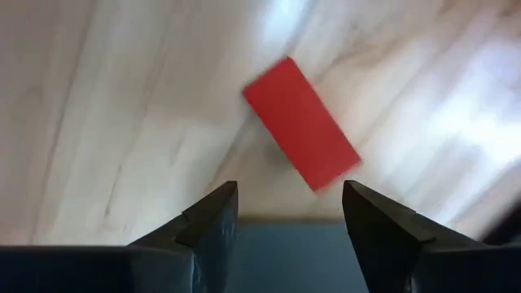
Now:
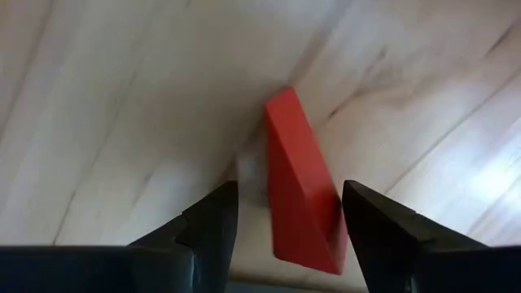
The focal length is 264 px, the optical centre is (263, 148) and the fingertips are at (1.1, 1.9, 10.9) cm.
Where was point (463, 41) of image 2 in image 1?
[419, 6]
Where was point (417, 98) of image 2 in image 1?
[385, 59]
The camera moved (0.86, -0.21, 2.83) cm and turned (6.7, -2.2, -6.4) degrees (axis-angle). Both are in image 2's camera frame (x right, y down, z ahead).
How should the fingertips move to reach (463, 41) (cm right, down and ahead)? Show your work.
Same point in image 1: (419, 6)
Lens distortion: small
Corrected for the turn = (419, 6) rotated by (-6.7, 2.2, 6.4) degrees = (438, 59)
Shift in x = 438 − 463 = -25 px
Pixels from centre = 438 − 263 = 175 px
Depth = (focal length × move right − pixels from centre × move ahead) ÷ shift = (264 × 0.86 − 175 × 2.83) ÷ (-25) = (227.04 − 495.25) ÷ (-25) = -268.21 ÷ (-25) = 10.7 cm
Right of the camera = (x − centre x) × depth ÷ focal length = (463 − 263) × 10.7 ÷ 264 = 8.1 cm
Down from the camera = (y − centre y) × depth ÷ focal length = (41 − 148) × 10.7 ÷ 264 = -4.3 cm
Offset = (right, down, depth) − fingertips = (8.1, -4.3, 10.7) − (1.1, 1.9, 10.9) = (7.0, -6.2, -0.2) cm
Between the fingers? no
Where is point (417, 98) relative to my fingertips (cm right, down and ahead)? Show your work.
Same point in image 1: (385, 59)
Lens distortion: small, but the point shifts too little to triangulate reliably
Depth ≈ 11.2 cm
Right of the camera = (x − centre x) × depth ÷ focal length = (417 − 263) × 11.2 ÷ 264 = 6.5 cm
Down from the camera = (y − centre y) × depth ÷ focal length = (98 − 148) × 11.2 ÷ 264 = -2.1 cm
Offset = (right, down, depth) − fingertips = (6.5, -2.1, 11.2) − (1.1, 1.9, 10.9) = (5.4, -4.0, 0.3) cm
Between the fingers? no
